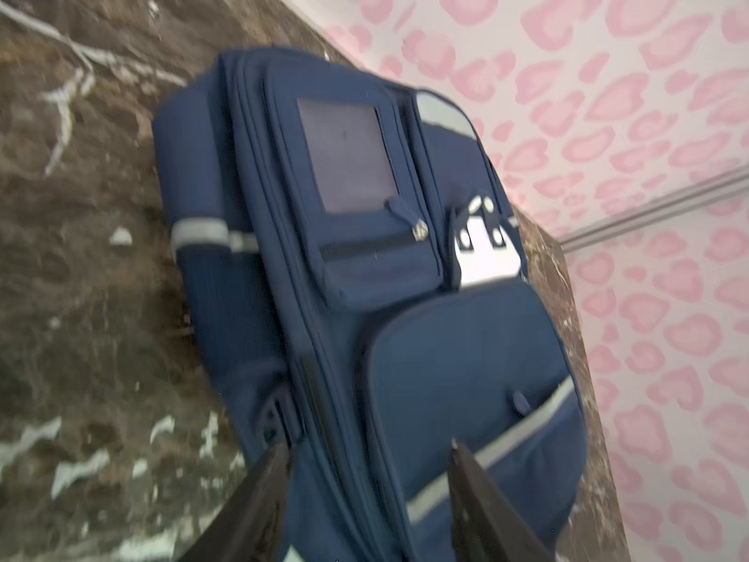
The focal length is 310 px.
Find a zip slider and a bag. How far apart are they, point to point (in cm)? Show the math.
Zip slider: pixel (396, 205), depth ≈ 22.9 cm
Bag: pixel (378, 338), depth ≈ 18.9 cm
Gap across the image ≈ 8.4 cm
Depth gap = 22.9 - 18.9 = 4.0 cm
Distance = sqrt(gap across the image^2 + depth gap^2) = sqrt(8.4^2 + 4.0^2) = 9.3 cm
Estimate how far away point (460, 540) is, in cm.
8.3
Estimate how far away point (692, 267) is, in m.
0.581
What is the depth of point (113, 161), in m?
0.187
